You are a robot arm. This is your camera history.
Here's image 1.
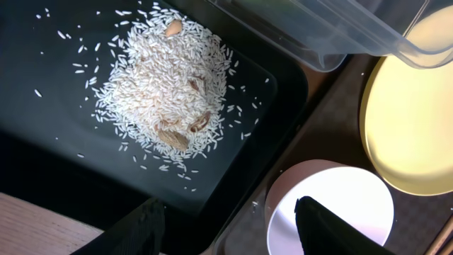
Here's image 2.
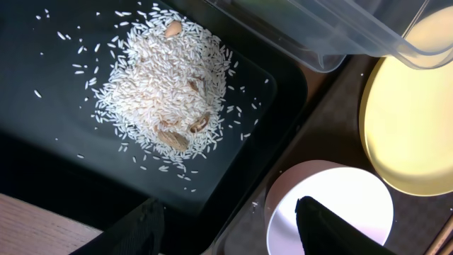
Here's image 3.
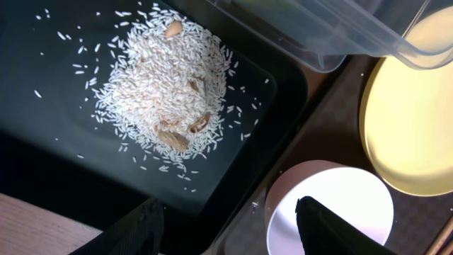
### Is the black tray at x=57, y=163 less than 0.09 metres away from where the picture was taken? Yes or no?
No.

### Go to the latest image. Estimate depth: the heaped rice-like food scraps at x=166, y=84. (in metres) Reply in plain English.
The heaped rice-like food scraps at x=166, y=84 lies at roughly 0.191 metres from the camera.

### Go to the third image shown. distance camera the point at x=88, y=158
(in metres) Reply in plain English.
Looking through the camera, the point at x=88, y=158 is about 0.202 metres away.

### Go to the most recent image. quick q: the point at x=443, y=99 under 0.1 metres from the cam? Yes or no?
No.

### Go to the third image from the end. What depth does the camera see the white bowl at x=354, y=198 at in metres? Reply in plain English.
Relative to the camera, the white bowl at x=354, y=198 sits at a depth of 0.225 metres.

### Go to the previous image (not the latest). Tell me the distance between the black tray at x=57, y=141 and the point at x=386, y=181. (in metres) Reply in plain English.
The actual distance between the black tray at x=57, y=141 and the point at x=386, y=181 is close to 0.310 metres.

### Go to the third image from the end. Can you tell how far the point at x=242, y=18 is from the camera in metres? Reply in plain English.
From the lens, the point at x=242, y=18 is about 0.187 metres away.

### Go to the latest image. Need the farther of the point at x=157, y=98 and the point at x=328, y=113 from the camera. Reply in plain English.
Between the point at x=157, y=98 and the point at x=328, y=113, the greater distance from the camera belongs to the point at x=328, y=113.

